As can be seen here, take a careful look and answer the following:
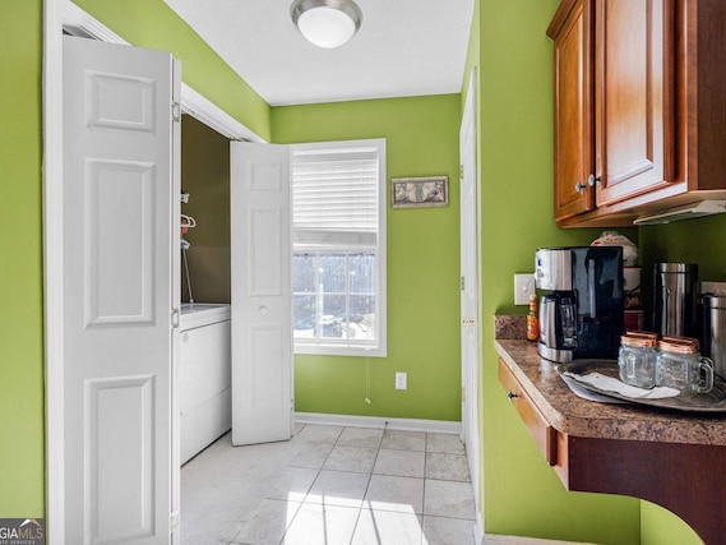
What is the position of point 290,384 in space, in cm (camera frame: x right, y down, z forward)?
(-52, 82, 274)

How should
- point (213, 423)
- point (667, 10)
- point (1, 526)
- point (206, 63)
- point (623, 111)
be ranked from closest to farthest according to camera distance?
1. point (667, 10)
2. point (623, 111)
3. point (1, 526)
4. point (206, 63)
5. point (213, 423)

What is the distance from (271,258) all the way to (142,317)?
3.85 feet

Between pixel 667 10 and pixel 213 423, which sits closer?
pixel 667 10

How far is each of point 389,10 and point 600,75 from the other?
1.22 meters

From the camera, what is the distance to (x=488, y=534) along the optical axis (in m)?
1.59

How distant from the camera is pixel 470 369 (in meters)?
2.22

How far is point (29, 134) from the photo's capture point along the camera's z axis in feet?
4.40

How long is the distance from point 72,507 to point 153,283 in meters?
0.89

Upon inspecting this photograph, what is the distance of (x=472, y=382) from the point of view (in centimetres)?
208

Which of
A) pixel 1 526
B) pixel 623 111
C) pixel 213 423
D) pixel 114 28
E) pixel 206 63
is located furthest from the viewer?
pixel 213 423

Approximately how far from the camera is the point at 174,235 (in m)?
1.63

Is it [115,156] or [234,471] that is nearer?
[115,156]

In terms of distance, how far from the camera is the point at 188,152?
312cm

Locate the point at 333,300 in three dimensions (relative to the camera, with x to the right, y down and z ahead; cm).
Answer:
(-24, 23, 310)

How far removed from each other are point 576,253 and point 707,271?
1.27 ft

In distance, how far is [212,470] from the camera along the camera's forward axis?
2.33 metres

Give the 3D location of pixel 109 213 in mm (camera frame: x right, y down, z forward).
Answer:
(-1008, -233, 1519)

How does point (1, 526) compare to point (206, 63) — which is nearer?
point (1, 526)

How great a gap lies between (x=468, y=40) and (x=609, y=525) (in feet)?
8.24

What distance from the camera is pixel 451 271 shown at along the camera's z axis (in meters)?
2.84

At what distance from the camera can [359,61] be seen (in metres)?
2.42

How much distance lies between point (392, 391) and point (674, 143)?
8.13ft
